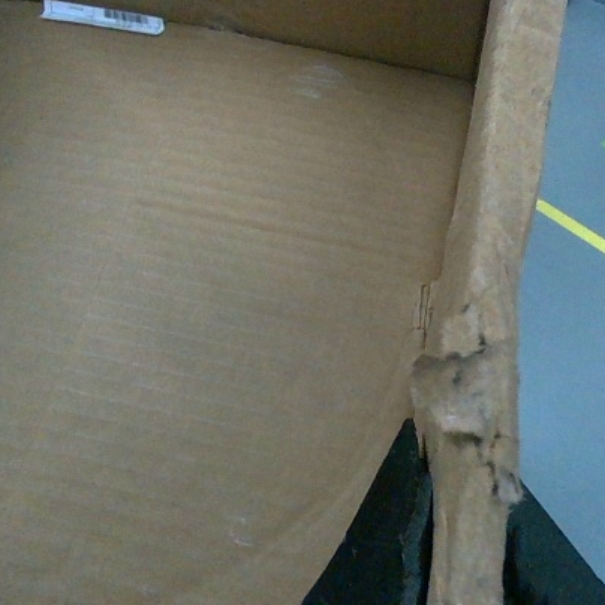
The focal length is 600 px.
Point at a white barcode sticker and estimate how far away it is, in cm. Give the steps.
Pixel: (104, 18)
Edges: (43, 8), (166, 27)
Span in the image = √((166 − 43)² + (27 − 8)²) = 124 px
True span ≈ 6.6 cm
Distance from the camera = focal length × true span / span in the image = 600 × 6.6 / 124 = 31.9 cm
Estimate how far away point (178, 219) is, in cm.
27.2
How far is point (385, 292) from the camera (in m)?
0.261
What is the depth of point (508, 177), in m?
0.089
